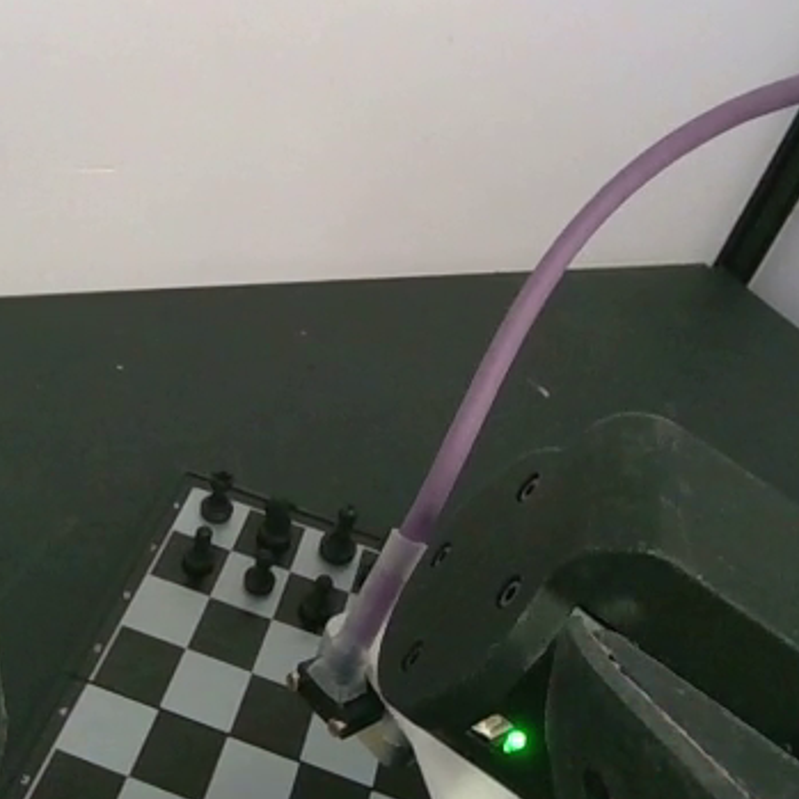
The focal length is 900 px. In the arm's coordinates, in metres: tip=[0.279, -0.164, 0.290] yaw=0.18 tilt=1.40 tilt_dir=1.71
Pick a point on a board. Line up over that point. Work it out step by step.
Board: pixel (191, 784)
Spot straight below the gripper: below the image
Error right in the image ≈ 0.016 m
Error up in the image ≈ 0.132 m
Image right, in the arm's axes = (cos(yaw), sin(yaw)) = (cos(0.18), sin(0.18)) = (0.984, 0.179)
Image up, in the arm's axes = (-sin(yaw), cos(yaw)) = (-0.179, 0.984)
Move = error right × image right + error up × image up = 0.016 × (0.984, 0.179) + 0.132 × (-0.179, 0.984) = (-0.008, 0.133) m
Goal = tip + move = (0.279, -0.164) + (-0.008, 0.133) = (0.271, -0.031) m
Distance to move = √((-0.008)² + 0.133²) = 0.133 m
Lined up before the move (within 0.02 m)? 0.133 ≥ 0.02, so no
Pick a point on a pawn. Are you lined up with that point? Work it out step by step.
Pawn: pixel (257, 578)
Spot straight below the gripper: below the image
Error right in the image ≈ 0.039 m
Error up in the image ≈ 0.236 m
Image right, in the arm's axes = (cos(yaw), sin(yaw)) = (cos(0.18), sin(0.18)) = (0.984, 0.179)
Image up, in the arm's axes = (-sin(yaw), cos(yaw)) = (-0.179, 0.984)
Move = error right × image right + error up × image up = 0.039 × (0.984, 0.179) + 0.236 × (-0.179, 0.984) = (-0.004, 0.239) m
Goal = tip + move = (0.279, -0.164) + (-0.004, 0.239) = (0.275, 0.075) m
Distance to move = √((-0.004)² + 0.239²) = 0.239 m
Lined up (within 0.02 m)? 0.239 ≥ 0.02, so no
